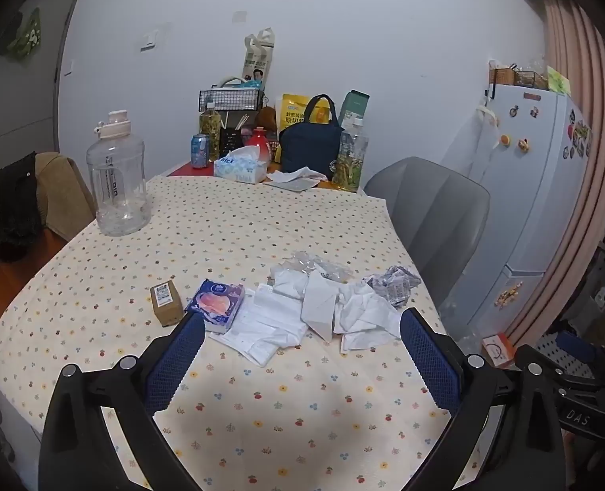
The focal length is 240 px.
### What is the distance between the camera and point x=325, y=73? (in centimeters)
88.6 cm

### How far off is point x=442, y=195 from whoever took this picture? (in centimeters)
71.0 cm

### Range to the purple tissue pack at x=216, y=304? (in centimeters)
26.4 cm

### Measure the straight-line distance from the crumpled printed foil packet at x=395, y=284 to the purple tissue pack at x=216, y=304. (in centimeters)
22.1 cm

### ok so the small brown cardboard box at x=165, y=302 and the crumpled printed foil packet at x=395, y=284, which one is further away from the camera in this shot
the crumpled printed foil packet

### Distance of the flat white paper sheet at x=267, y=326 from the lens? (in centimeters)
26.1 cm

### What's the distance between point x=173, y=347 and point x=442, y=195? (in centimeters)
84.5 cm

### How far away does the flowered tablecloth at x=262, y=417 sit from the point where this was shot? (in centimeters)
17.6 cm

